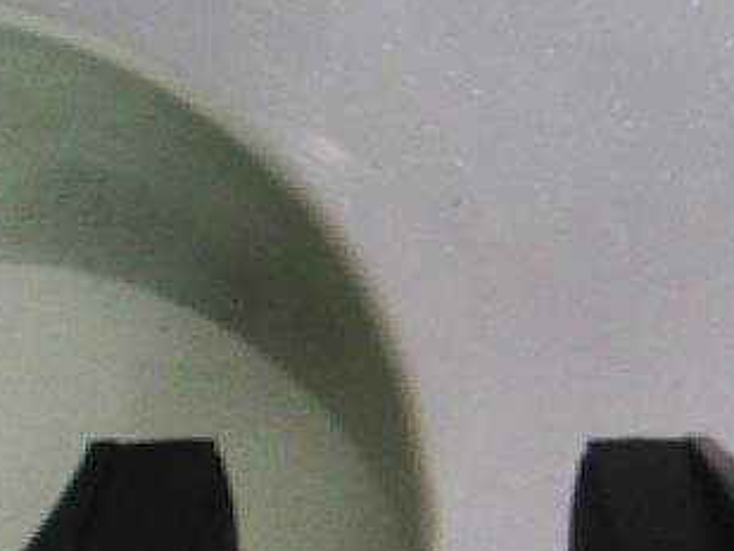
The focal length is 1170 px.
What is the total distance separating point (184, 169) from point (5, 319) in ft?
0.155

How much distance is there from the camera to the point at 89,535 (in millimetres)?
96

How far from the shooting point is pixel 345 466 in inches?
6.94

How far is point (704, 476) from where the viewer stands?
10.5 cm

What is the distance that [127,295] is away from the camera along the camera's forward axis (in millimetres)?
189

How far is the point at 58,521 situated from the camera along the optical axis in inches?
3.86

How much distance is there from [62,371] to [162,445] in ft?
0.301

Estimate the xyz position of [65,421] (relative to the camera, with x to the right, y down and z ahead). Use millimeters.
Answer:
(-50, 24, 195)

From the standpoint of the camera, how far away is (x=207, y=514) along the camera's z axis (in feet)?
0.331

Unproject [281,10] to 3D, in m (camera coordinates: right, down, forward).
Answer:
(-0.014, -0.045, 0.195)

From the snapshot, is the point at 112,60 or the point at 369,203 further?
the point at 369,203

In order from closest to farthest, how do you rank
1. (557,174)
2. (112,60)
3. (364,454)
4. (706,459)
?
(706,459)
(112,60)
(364,454)
(557,174)

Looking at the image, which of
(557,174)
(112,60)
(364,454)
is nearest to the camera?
(112,60)

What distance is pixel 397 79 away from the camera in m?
0.194

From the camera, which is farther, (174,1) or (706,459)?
(174,1)

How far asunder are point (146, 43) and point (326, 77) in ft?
0.103

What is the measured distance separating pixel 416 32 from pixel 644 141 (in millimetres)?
42

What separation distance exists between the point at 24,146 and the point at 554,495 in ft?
0.334

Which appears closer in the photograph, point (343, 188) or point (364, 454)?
point (364, 454)

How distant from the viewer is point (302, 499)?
7.10 inches

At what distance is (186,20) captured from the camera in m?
0.196

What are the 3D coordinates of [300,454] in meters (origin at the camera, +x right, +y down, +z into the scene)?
(-0.010, 0.028, 0.182)
